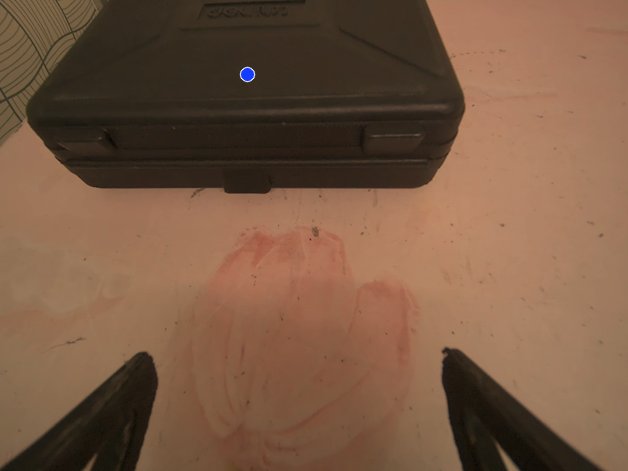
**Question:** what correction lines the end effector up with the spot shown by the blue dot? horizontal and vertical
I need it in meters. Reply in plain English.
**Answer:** Aiming the tool tip at the spot shown by the blue dot without moving forward requires 0.03 meters left and 0.07 meters up.

